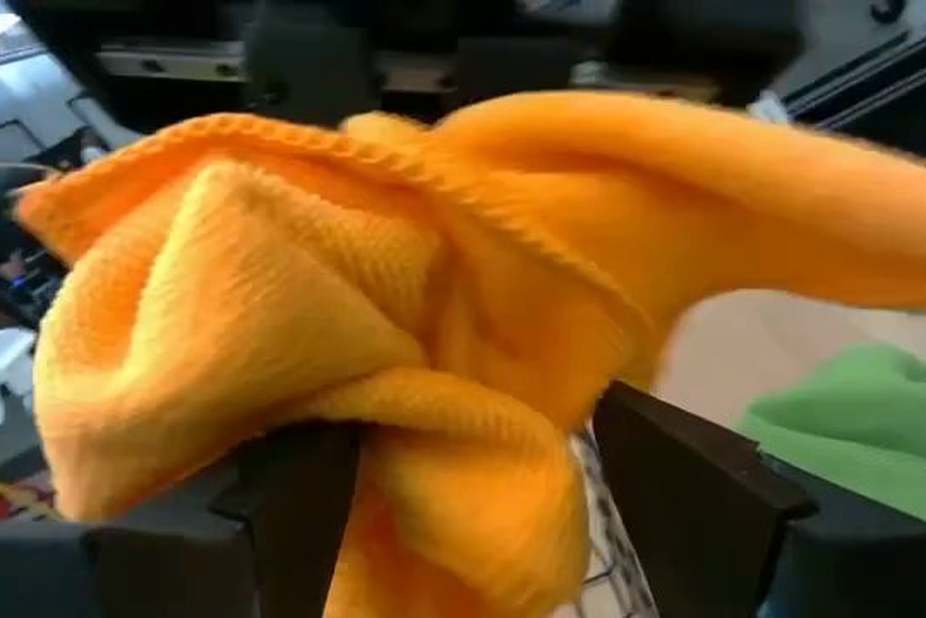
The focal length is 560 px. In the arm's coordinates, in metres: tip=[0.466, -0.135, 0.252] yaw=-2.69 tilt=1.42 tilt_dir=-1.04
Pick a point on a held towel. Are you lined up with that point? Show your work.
Held towel: at (395, 344)
Where the gripper would land if it went straight down: (486, 410)
Gap right in the image ≈ -0.003 m
Gap up in the image ≈ -0.011 m, after correcting for the viewing angle (in raw pixels, the point is above the landing spot)
Image right, in the arm's axes = (cos(yaw), sin(yaw)) = (cos(-2.69), sin(-2.69)) = (-0.900, -0.436)
Image up, in the arm's axes = (-sin(yaw), cos(yaw)) = (0.436, -0.900)
Move = gap right × image right + gap up × image up = -0.003 × (-0.900, -0.436) + (-0.011) × (0.436, -0.900) = (-0.002, 0.011) m
New position = tip + move = (0.466, -0.135) + (-0.002, 0.011) = (0.464, -0.124) m
Length of the move = √((-0.002)² + 0.011²) = 0.011 m
Lined up (within 0.02 m)? 0.011 < 0.02, so yes
